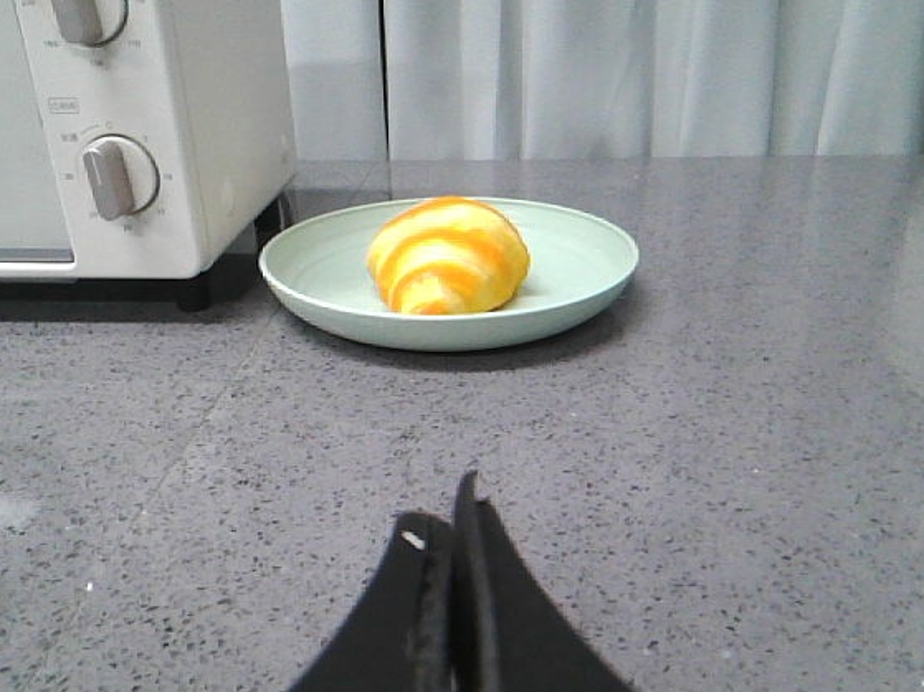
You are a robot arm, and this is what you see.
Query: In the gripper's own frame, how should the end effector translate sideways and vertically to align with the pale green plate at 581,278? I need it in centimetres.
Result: It's 7.4 cm right and 4.7 cm down.
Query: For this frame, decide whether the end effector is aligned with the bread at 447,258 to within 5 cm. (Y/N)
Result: Y
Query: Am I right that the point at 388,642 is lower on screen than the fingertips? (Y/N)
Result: Y.
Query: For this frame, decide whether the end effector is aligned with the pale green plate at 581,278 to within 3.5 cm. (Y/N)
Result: N
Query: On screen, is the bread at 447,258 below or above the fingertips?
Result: In the photo, the bread at 447,258 is above the fingertips.
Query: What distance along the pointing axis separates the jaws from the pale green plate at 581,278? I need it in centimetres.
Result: 32.7 cm from the fingertips.
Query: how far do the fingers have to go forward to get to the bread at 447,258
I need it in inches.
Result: 10.9 in ahead.
